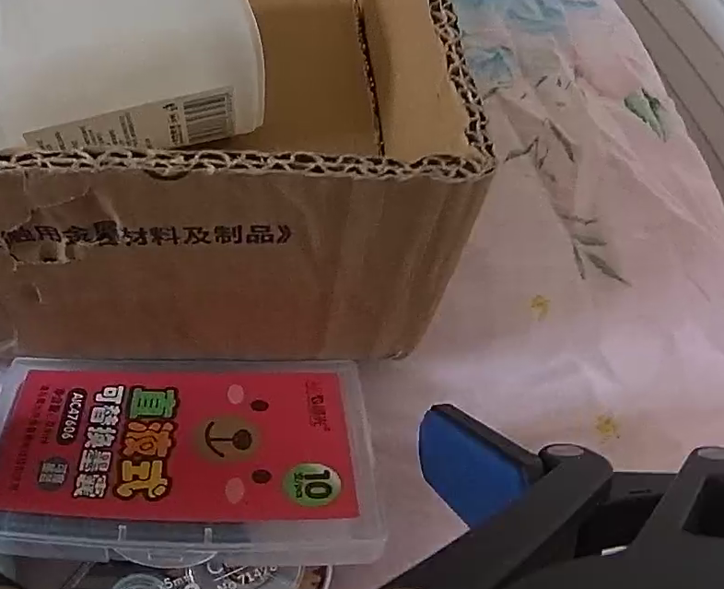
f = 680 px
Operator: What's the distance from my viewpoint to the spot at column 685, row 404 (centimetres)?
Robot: It's 18.5 cm away.
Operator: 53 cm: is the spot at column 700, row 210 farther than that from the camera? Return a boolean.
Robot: false
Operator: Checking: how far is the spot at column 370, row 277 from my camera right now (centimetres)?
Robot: Depth: 13.8 cm.
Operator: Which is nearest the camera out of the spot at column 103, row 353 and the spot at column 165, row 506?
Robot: The spot at column 165, row 506, by the look of it.
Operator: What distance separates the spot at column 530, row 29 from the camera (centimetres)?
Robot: Around 26.5 cm.
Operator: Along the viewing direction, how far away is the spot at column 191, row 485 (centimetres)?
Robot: The depth is 13.3 cm.
